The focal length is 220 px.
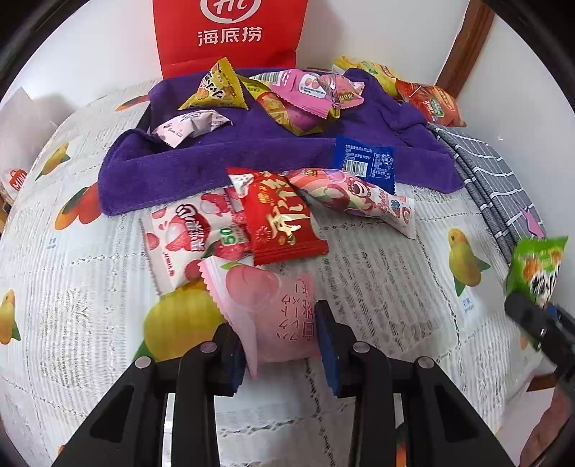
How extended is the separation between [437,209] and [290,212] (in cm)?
17.0

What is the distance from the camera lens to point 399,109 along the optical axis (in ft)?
0.751

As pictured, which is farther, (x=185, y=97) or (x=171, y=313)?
(x=185, y=97)

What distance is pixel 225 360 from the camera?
0.235ft

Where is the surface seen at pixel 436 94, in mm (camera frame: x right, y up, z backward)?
(309, 314, -280)

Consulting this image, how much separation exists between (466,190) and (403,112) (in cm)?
13.7

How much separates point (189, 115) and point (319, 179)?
0.150 metres

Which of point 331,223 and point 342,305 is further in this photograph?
point 331,223

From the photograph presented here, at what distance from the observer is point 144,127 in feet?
0.533

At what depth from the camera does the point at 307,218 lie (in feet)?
0.457

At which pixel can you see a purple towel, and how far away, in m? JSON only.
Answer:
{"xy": [252, 151], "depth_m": 0.145}

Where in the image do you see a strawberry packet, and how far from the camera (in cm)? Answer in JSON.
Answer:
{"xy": [183, 234], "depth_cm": 12.6}

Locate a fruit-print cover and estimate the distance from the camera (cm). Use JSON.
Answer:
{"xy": [377, 287], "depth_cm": 14.1}

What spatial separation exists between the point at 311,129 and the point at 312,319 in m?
0.173

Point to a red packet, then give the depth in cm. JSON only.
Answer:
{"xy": [280, 223], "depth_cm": 12.9}

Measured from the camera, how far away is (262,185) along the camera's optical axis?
13.3 centimetres

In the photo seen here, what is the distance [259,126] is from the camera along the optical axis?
20.4cm

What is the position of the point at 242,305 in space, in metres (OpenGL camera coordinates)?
(-0.019, -0.026, -0.098)

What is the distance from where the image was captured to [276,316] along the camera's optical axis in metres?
0.101

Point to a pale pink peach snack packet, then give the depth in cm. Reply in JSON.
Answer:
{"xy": [266, 305], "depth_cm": 10.1}

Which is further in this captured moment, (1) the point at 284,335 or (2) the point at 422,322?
(2) the point at 422,322

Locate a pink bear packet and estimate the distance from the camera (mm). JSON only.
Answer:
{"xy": [356, 198], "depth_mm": 148}

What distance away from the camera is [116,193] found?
133mm
